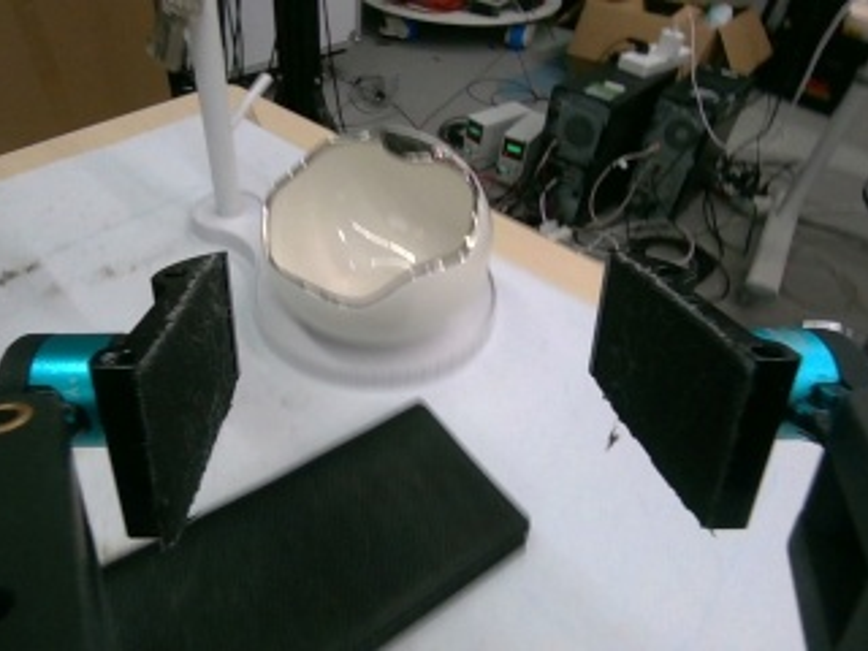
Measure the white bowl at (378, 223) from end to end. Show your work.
Real size ≈ 12.9 cm
Opposite edges: (264, 237), (489, 237)
Size in pixels = 489 - 264 = 225 px
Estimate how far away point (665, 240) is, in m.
1.58
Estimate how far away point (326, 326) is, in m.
0.34
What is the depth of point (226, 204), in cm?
45.8
